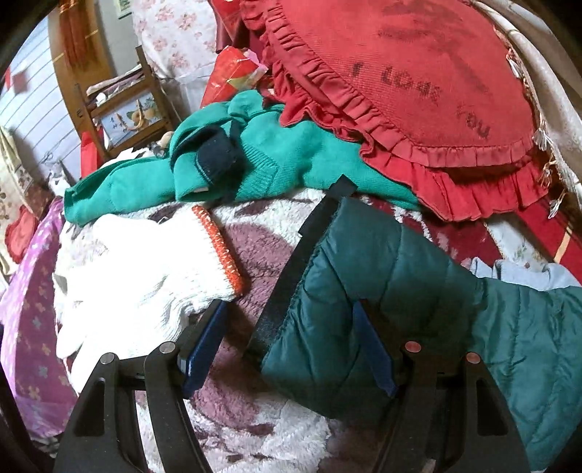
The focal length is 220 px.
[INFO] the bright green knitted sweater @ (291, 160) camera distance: 0.145 m
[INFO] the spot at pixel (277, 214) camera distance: 0.146 m
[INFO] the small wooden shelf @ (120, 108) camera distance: 0.625 m
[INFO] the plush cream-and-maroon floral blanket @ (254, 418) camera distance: 0.104 m
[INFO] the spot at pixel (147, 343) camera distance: 0.098 m
